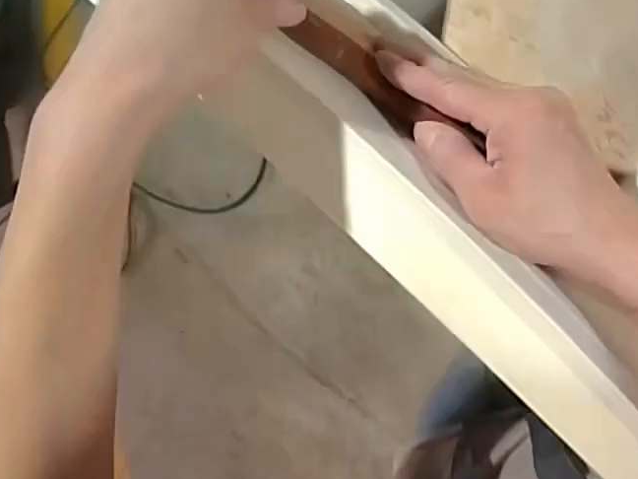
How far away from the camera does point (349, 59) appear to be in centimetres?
31.6

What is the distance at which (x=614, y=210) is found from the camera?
25.5cm

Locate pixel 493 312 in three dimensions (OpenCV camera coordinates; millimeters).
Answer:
(85, 35, 286)

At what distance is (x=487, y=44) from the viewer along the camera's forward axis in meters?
0.374

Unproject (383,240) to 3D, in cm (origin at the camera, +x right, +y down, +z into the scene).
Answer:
(3.2, 0.0, 29.9)

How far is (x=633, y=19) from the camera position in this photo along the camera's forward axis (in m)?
0.326

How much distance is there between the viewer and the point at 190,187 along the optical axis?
5.382 ft

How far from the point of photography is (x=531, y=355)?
284 mm

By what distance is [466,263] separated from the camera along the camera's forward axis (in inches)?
11.16

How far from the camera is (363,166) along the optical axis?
292 millimetres

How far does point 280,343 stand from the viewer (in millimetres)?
1762
